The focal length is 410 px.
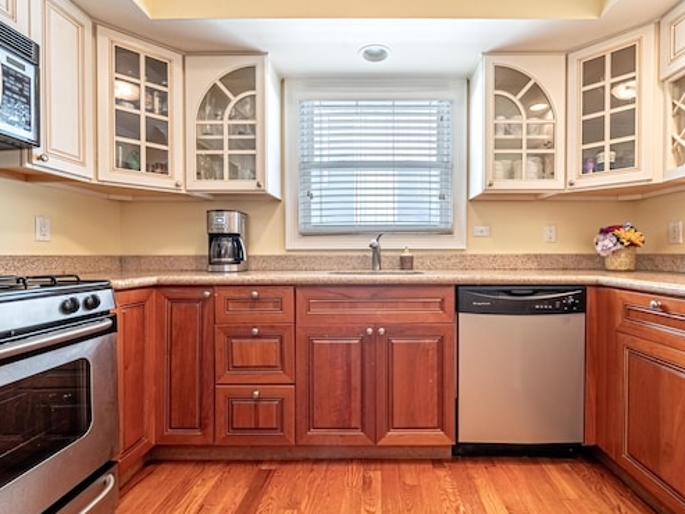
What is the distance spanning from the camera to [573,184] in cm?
214

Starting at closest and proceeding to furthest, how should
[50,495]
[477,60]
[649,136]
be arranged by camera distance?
[50,495] → [649,136] → [477,60]

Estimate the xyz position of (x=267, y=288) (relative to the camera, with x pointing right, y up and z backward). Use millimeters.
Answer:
(-351, -148, -1999)

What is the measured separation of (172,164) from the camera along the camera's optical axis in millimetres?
2276

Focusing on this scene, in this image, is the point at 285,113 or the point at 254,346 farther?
the point at 285,113

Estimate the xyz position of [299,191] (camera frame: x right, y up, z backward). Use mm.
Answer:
(-263, 415, -2621)

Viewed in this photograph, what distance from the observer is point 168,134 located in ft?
7.43

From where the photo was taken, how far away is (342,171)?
2631mm

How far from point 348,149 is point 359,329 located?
1.22 metres

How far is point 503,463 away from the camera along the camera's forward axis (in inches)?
75.7

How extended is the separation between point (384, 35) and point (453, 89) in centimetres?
69

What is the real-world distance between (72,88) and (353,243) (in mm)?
1569

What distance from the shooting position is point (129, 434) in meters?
1.86

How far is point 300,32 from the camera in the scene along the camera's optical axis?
2043mm

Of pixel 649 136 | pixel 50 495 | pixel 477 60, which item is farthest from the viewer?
pixel 477 60

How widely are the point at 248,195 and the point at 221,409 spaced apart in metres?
1.16

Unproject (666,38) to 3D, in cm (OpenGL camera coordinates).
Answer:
(151, 102, -181)

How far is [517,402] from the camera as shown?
1.91 meters

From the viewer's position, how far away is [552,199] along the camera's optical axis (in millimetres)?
2446

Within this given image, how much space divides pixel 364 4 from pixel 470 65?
2.59 feet

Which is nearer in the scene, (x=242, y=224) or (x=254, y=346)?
(x=254, y=346)

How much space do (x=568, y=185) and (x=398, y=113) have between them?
1109 mm
